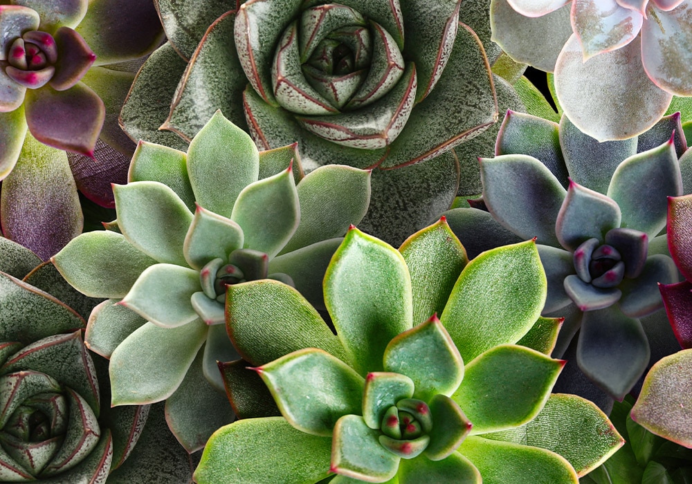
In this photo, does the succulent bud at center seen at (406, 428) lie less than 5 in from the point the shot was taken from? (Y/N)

N

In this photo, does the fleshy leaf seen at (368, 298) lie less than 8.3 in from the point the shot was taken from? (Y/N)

N

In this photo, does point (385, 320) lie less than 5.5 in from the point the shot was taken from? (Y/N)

N

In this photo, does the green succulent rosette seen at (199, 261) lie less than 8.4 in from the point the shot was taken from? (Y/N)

N

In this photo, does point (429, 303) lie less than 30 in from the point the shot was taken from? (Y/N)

Y

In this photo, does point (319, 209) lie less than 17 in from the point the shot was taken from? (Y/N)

Y

